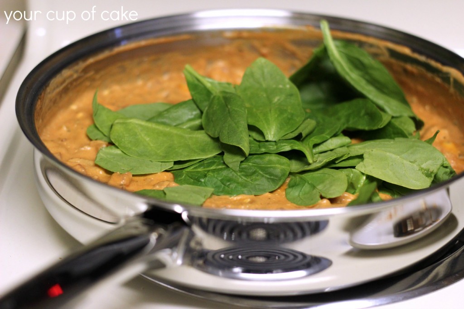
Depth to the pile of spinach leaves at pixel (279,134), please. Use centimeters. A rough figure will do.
Approximately 46 centimeters.
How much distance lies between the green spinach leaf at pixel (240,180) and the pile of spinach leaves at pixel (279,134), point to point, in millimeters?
They're about 41 millimeters apart.
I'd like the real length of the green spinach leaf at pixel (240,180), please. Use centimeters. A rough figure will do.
About 6 centimeters, I think.
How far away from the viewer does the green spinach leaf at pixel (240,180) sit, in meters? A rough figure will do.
It's roughly 0.43 meters from the lens.
